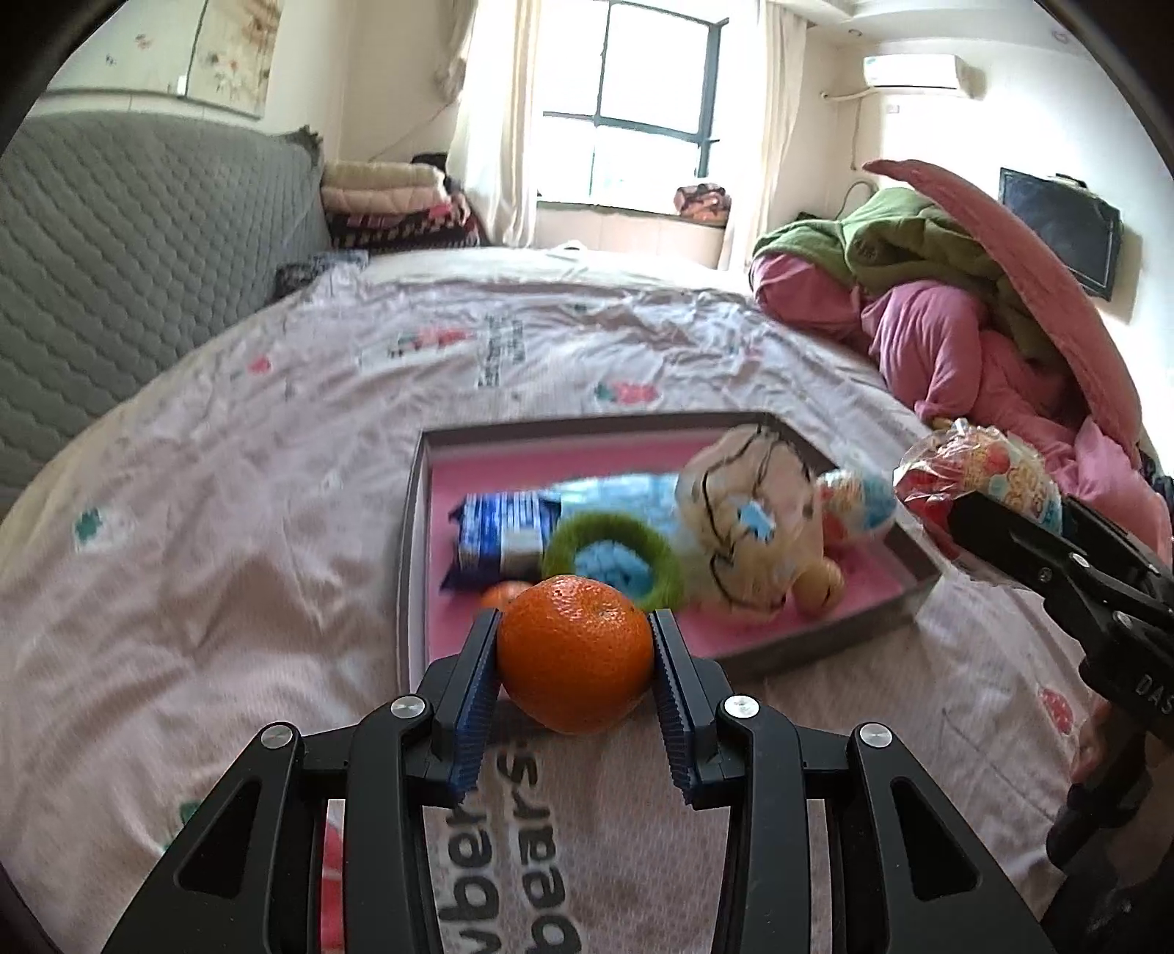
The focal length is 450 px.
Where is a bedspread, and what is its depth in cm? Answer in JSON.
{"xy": [197, 571], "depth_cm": 20.7}
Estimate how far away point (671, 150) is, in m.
2.693
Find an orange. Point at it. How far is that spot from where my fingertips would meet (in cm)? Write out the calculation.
Where the fingertips would meet: pixel (579, 621), depth ≈ 13.1 cm
Orange: pixel (572, 641), depth ≈ 9.6 cm
Ahead = object depth − fingertip depth = 9.6 − 13.1 = -3.5 cm
Right of the fingertips ≈ -0.1 cm
Down from the fingertips ≈ -0.5 cm
Distance = √(ahead² + right² + down²) = √((-3.5)² + (-0.1)² + (-0.5)²) = 3.5 cm
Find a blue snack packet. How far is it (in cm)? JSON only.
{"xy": [503, 531], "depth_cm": 23.9}
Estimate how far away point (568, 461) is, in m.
0.344
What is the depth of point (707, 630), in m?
0.220
